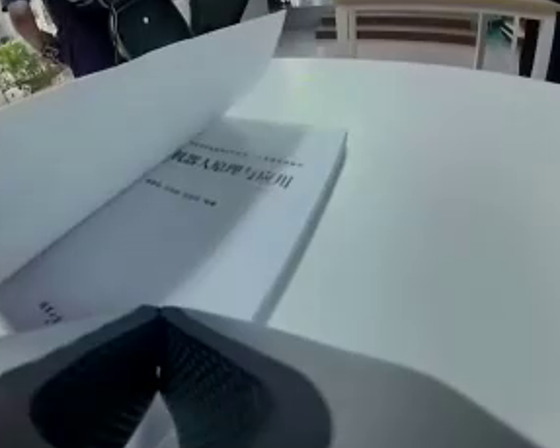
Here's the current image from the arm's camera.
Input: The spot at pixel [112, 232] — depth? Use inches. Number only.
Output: 6.8
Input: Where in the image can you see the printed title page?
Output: [217, 203]
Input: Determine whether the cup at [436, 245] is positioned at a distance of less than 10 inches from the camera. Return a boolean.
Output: Can't see any cup
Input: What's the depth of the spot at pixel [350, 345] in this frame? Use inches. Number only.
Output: 5.8
